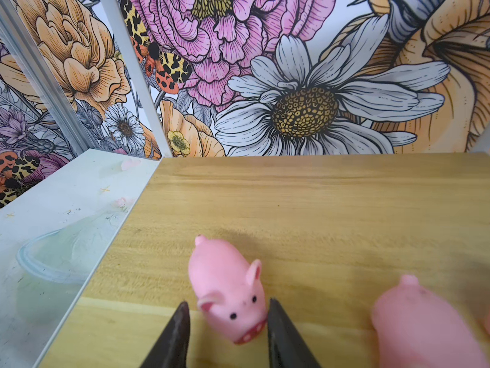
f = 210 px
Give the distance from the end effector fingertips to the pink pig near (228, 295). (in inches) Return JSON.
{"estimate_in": 0.7}
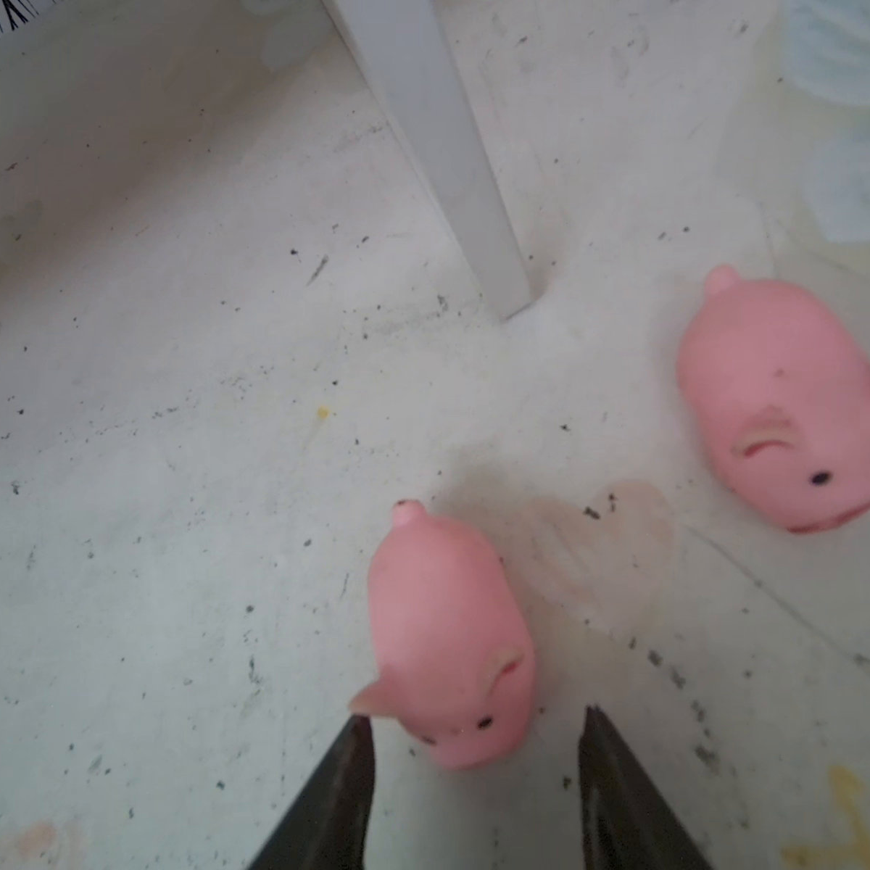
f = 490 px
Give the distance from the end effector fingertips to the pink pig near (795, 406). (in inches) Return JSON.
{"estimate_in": 3.3}
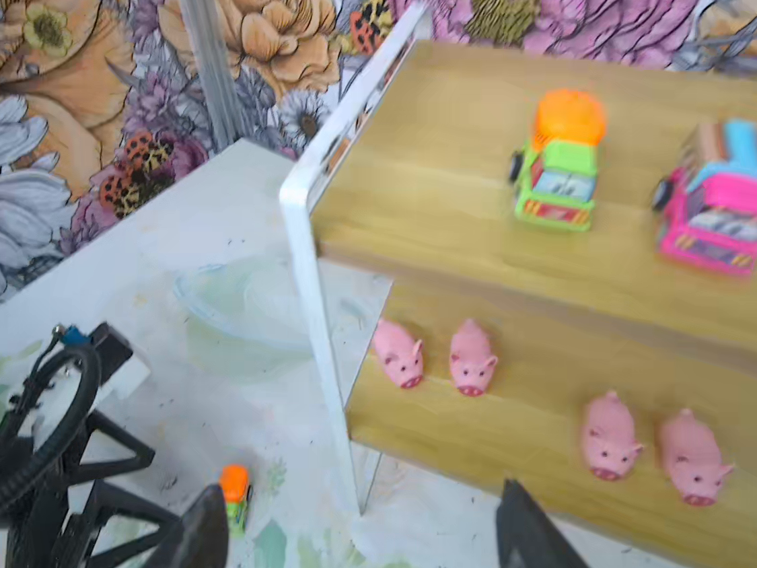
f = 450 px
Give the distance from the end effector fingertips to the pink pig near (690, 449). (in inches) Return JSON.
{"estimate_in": 10.8}
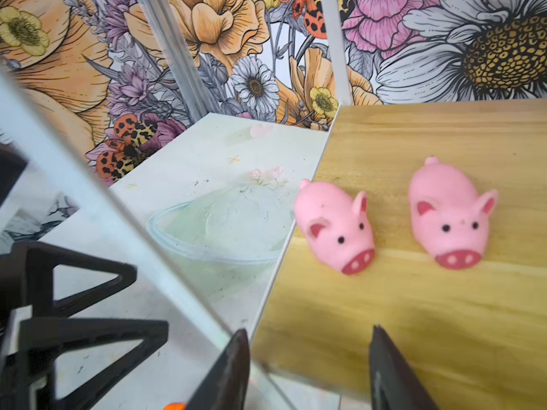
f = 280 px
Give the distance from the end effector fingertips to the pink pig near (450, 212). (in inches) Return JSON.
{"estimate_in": 2.9}
